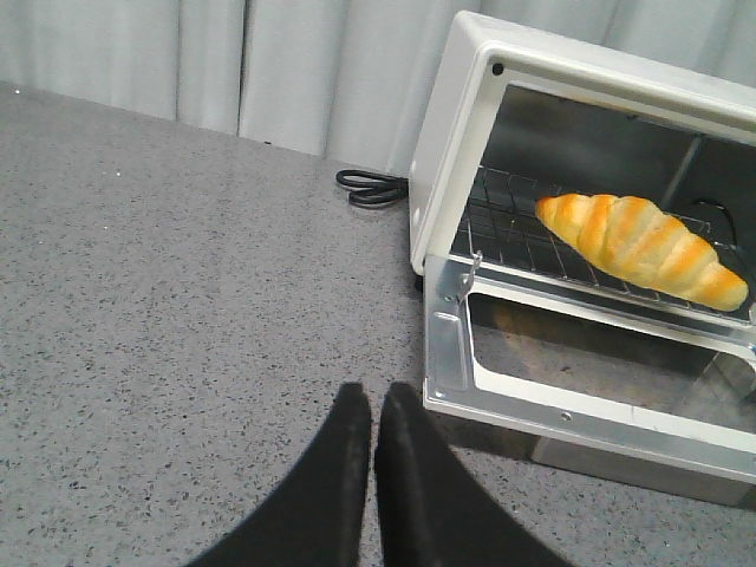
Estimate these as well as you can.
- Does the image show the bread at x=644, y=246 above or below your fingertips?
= above
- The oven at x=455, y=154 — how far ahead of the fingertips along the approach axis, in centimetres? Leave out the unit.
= 31.4
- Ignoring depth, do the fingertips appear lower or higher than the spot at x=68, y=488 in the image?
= higher
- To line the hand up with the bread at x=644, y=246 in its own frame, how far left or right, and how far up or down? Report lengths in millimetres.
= right 187, then down 61
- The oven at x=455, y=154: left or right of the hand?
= right
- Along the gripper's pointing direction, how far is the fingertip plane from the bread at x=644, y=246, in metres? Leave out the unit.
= 0.281
